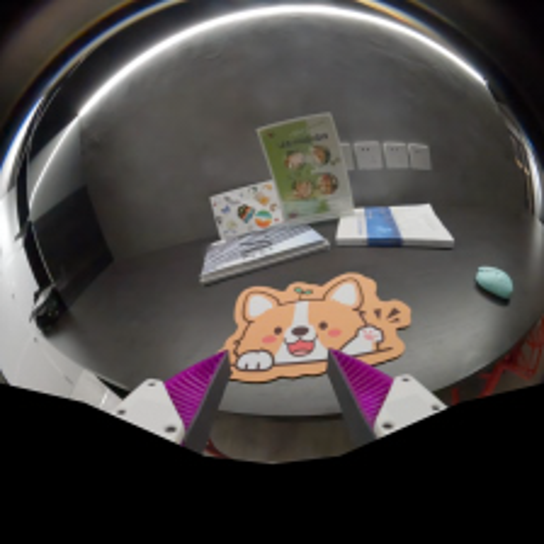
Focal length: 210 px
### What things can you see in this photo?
I can see a dark desk, a corgi-shaped mat, a teal mouse, several books or booklets, wall sockets and a gripper.

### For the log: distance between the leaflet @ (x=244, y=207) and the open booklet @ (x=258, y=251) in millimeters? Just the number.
207

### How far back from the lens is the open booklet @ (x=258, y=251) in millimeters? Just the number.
514

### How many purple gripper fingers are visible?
Two purple fingers.

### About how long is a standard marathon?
About 42.2 kilometres.

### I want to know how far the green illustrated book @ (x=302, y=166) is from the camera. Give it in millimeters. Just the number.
530

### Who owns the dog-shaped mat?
I can't tell from the photo who owns it.

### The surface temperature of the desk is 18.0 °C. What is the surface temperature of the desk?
The desk's surface temperature is 18.0 °C.

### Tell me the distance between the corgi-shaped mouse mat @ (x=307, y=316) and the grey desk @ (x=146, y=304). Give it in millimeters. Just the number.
376

